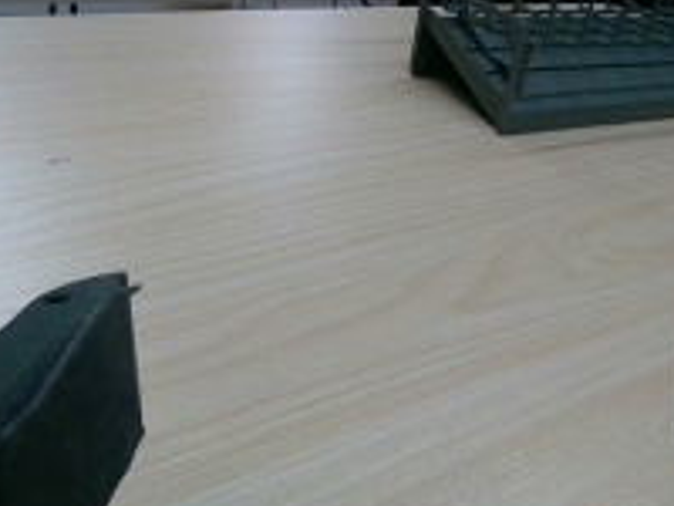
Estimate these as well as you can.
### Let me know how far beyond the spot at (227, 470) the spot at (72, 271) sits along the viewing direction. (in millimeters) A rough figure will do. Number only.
62

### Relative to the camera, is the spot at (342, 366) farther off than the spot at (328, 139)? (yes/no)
No.

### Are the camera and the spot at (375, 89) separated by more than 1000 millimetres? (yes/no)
No.

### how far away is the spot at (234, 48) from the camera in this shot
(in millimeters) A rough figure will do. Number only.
475

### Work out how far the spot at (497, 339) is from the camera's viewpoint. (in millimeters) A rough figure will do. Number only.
256

